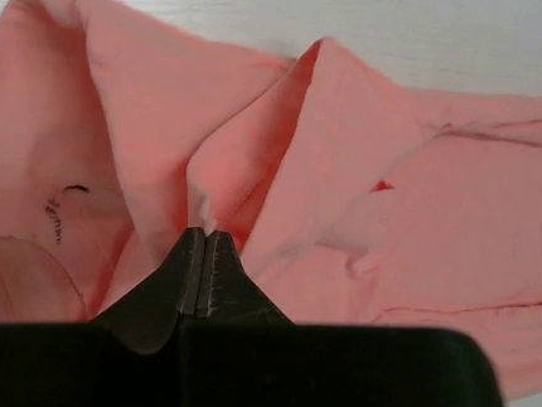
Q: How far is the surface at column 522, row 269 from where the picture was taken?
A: 43.5 cm
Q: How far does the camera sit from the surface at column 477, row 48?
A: 37.4 cm
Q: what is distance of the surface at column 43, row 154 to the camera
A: 22.2 cm
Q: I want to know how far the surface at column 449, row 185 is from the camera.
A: 37.0 cm
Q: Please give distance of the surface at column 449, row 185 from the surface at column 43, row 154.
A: 27.7 cm
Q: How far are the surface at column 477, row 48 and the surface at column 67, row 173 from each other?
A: 30.5 cm
